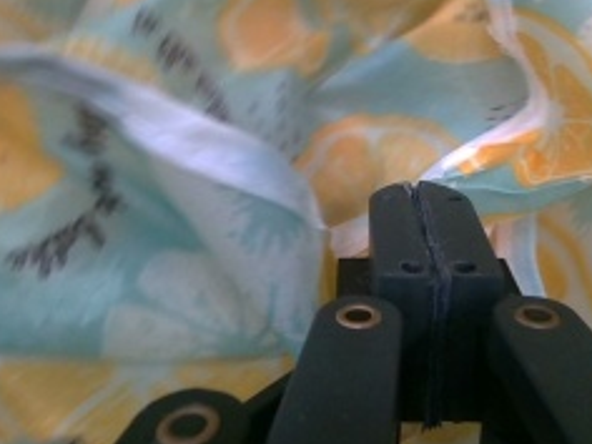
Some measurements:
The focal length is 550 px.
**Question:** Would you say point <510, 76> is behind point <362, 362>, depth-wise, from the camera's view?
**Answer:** yes

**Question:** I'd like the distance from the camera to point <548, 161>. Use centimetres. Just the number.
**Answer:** 10.5

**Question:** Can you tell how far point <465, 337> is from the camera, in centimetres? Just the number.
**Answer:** 7.8

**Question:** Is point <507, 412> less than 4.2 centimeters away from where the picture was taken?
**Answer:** no

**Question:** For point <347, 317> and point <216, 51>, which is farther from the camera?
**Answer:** point <216, 51>

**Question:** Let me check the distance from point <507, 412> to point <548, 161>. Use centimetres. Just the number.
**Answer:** 5.6

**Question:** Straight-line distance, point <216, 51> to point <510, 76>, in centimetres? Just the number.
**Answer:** 6.4

